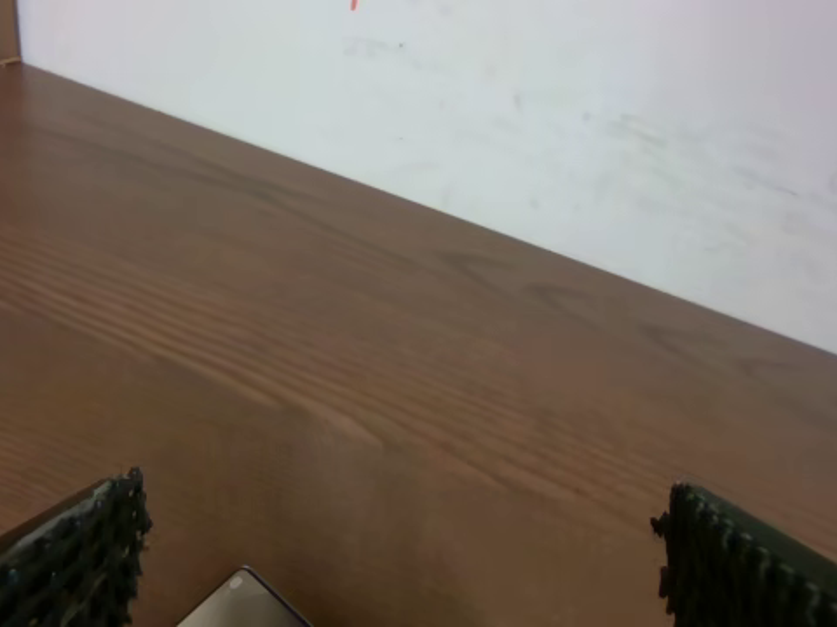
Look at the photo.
[request] How far laterally do the gripper fingers have to travel to be aligned with the phone?
[reply] 0.07 m left
[request] The phone - up or down from the gripper axis in the wrist image?
[reply] down
[request] Find the depth of the phone.
[reply] roughly 0.22 m
